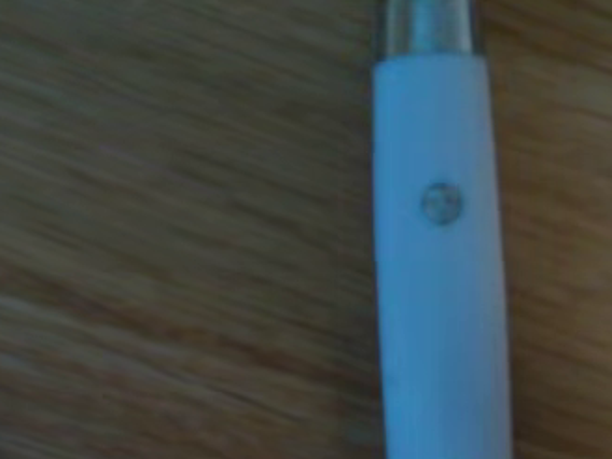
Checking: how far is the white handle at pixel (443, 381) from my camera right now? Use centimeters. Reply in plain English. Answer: The camera is 13.8 centimeters from the white handle at pixel (443, 381).
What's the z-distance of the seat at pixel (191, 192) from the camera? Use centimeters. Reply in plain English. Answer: I can't see the seat here.
